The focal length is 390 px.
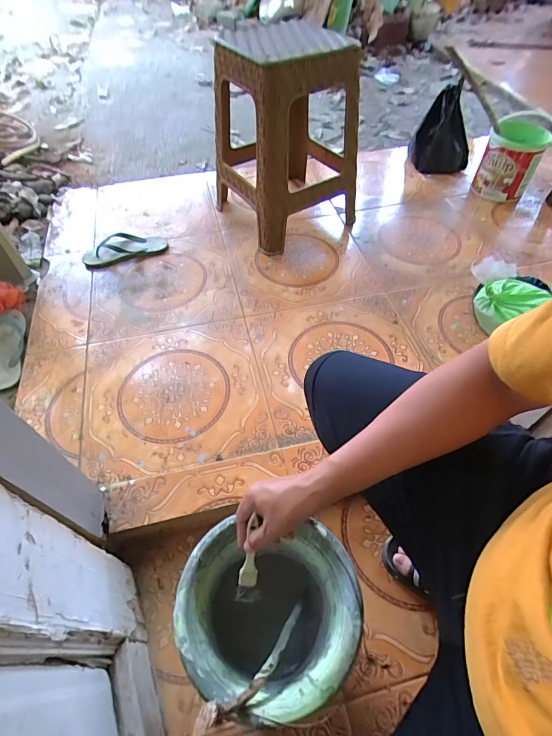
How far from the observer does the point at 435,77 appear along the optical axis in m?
2.079

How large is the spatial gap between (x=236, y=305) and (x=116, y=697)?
0.807 m

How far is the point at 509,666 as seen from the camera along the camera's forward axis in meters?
0.285

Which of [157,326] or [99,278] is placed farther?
[99,278]

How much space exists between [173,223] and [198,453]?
0.848 metres

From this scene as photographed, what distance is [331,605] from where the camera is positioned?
0.583m

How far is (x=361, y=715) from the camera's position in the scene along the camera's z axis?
0.578 m

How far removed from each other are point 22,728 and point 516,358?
48.7 cm

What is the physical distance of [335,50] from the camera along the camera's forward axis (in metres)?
0.938

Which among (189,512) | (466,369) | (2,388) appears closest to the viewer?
(466,369)

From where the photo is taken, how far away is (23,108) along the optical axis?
1960 millimetres

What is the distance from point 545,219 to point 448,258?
0.424 meters

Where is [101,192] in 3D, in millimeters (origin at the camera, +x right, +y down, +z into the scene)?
(-629, -632, 1405)

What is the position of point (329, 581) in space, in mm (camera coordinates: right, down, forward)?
(82, 328, 601)

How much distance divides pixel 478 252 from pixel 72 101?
84.39 inches

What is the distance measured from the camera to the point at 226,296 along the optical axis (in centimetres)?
106.2

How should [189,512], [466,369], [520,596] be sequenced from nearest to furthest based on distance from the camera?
[520,596]
[466,369]
[189,512]

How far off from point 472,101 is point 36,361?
2.210 metres

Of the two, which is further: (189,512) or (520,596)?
(189,512)

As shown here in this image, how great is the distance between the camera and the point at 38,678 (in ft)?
1.108

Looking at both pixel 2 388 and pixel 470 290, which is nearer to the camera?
pixel 2 388

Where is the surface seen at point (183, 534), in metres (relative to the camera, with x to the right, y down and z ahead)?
(-0.173, 0.309, 0.727)

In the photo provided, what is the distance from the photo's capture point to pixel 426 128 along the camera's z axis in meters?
1.359
